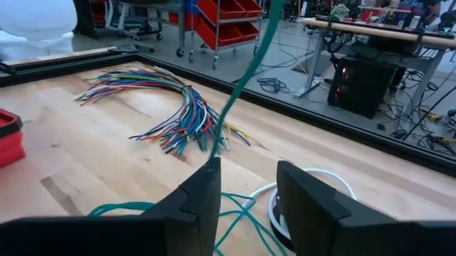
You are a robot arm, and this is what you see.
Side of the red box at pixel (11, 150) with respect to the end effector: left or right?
Left

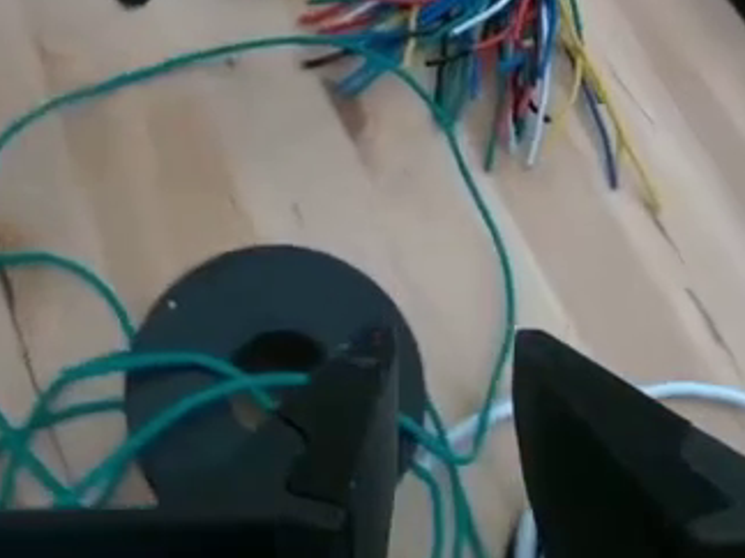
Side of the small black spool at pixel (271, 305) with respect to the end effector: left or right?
Left

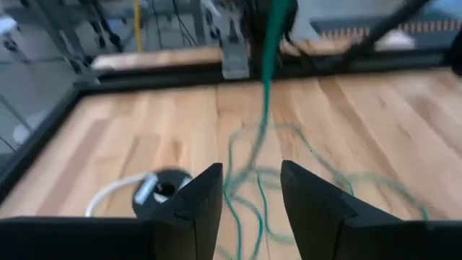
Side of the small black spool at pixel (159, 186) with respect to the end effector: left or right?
Left

